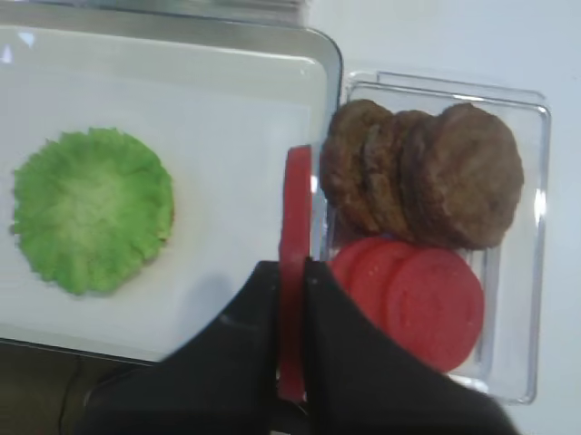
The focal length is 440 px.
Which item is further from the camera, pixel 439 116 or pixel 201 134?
pixel 201 134

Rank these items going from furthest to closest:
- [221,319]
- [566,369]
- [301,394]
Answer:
[566,369] > [301,394] > [221,319]

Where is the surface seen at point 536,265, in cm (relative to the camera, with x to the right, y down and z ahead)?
(17.6, 4.5, 32.3)

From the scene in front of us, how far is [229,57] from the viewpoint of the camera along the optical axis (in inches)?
13.99

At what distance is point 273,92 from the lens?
0.35 m

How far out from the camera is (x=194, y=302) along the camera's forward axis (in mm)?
325

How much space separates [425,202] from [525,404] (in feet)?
0.55

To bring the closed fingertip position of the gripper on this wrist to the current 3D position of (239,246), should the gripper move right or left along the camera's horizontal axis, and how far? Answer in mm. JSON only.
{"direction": "left", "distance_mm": 40}

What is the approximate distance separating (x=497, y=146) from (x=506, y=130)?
0.044ft

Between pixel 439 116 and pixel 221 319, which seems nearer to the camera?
pixel 221 319

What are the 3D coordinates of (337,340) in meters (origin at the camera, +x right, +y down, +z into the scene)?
(0.008, 0.024, 0.077)

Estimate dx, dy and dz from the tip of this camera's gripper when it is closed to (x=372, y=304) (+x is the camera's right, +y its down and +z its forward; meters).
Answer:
(0.050, 0.037, 0.154)

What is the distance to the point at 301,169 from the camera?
0.12 m

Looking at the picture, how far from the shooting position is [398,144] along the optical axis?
0.28m

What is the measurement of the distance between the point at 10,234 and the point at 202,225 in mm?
146

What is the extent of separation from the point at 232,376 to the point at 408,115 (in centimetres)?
25.8

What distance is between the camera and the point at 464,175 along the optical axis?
11.04 inches

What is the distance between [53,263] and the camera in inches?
12.35

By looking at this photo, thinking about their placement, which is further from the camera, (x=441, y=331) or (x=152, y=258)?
(x=152, y=258)

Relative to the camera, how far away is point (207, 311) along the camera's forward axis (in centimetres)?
32.4

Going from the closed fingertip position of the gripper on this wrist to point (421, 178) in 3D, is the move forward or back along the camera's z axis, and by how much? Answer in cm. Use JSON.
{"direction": "forward", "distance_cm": 14.5}

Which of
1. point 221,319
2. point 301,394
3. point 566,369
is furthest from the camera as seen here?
point 566,369

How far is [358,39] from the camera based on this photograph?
0.36m

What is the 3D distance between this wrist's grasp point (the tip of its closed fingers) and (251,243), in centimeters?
21.1

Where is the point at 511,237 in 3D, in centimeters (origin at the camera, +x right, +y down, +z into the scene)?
(15.9, 2.5, 32.4)

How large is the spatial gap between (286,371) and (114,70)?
0.32 m

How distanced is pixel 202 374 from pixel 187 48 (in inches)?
13.30
